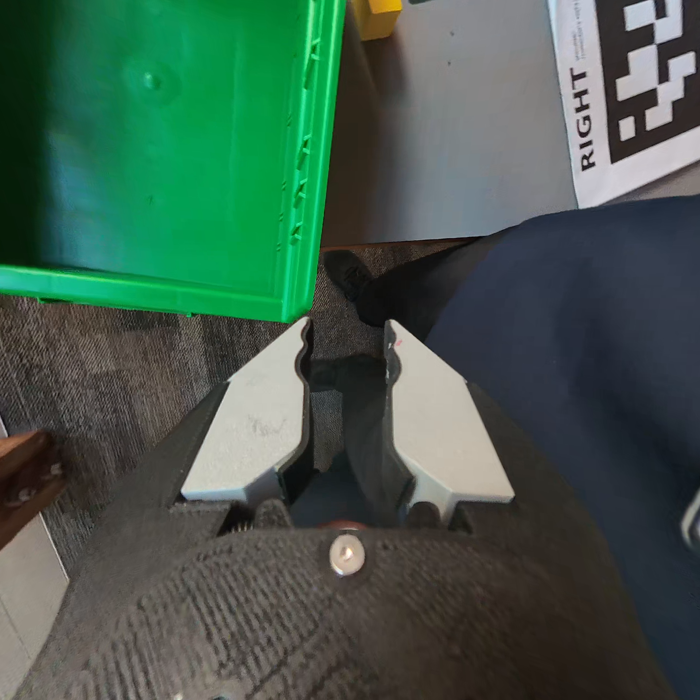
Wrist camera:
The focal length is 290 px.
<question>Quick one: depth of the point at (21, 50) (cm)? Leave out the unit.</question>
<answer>17.9</answer>
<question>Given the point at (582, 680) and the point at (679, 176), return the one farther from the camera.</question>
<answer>point at (679, 176)</answer>
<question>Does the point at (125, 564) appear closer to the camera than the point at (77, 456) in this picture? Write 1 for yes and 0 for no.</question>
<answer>1</answer>
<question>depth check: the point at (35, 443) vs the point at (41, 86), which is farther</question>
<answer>point at (35, 443)</answer>
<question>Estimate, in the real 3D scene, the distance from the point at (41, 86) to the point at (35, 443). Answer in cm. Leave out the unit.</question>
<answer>95.2</answer>
